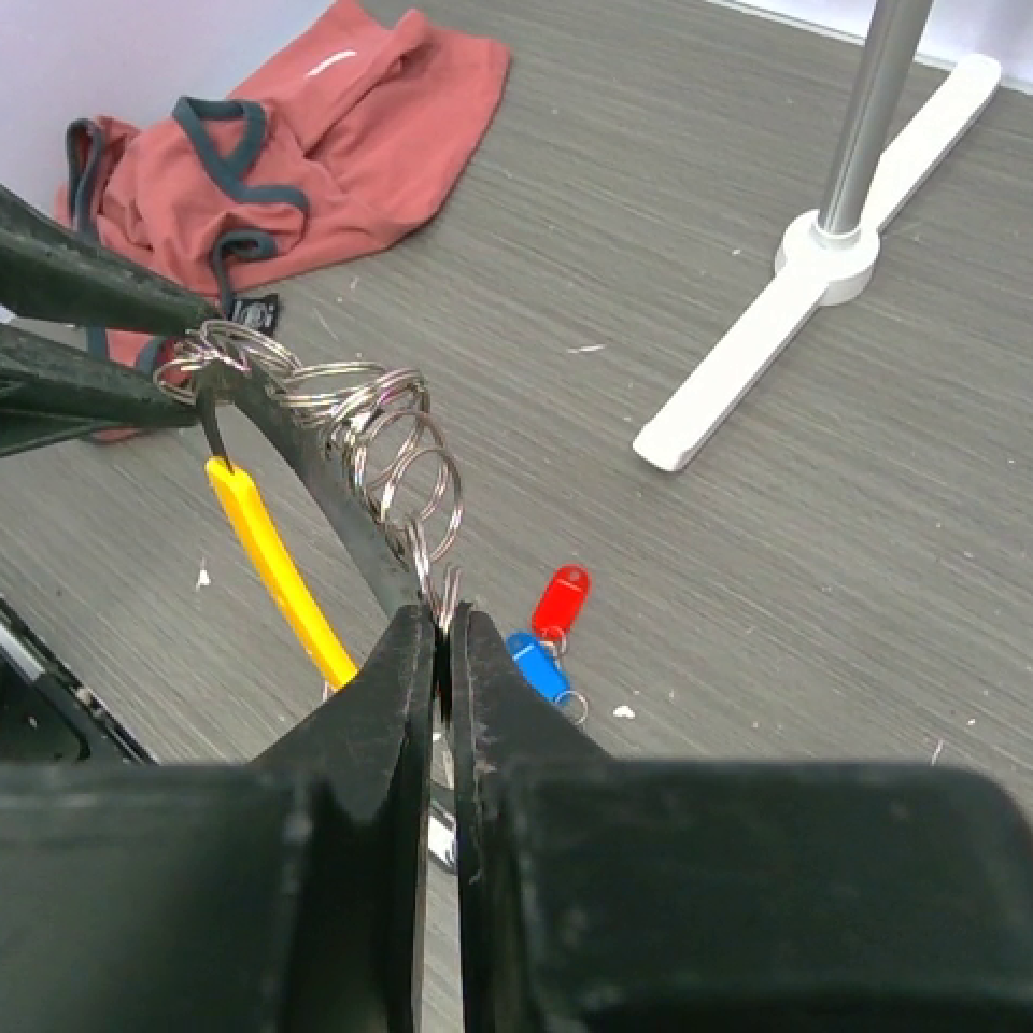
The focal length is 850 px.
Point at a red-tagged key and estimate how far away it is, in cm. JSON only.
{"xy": [564, 597], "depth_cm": 48.4}
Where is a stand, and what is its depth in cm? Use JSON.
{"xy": [827, 252], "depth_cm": 50.8}
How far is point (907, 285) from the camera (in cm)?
52.6
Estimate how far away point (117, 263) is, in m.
0.192
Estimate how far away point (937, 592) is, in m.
0.445
